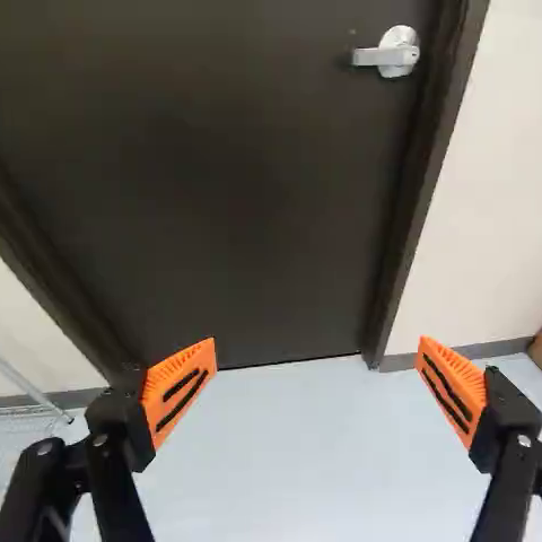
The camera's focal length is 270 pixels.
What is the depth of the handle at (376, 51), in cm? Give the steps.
Real size ≈ 11.6 cm
Endpoints: (352, 51), (419, 51)
Apparent size = 419 - 352 = 67 px
Distance = focal length × real size / apparent size = 270 × 11.6 / 67 = 46.7 cm
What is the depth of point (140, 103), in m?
0.52
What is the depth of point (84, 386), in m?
0.93
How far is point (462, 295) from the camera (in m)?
0.94
